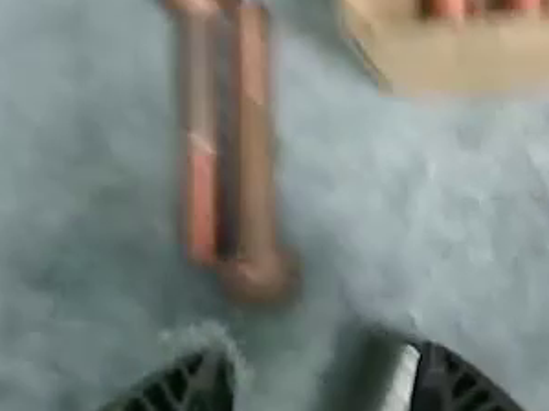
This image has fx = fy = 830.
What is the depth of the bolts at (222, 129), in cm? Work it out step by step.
Actual size ≈ 2.3 cm
Edges: (179, 134), (272, 124)
Size in pixels = √((272 - 179)² + (134 - 124)²) = 94 px
Depth = focal length × actual size / size in pixels = 830 × 2.3 / 94 = 20.3 cm
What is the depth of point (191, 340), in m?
0.19
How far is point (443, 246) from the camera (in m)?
0.18
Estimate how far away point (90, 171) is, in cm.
20.9
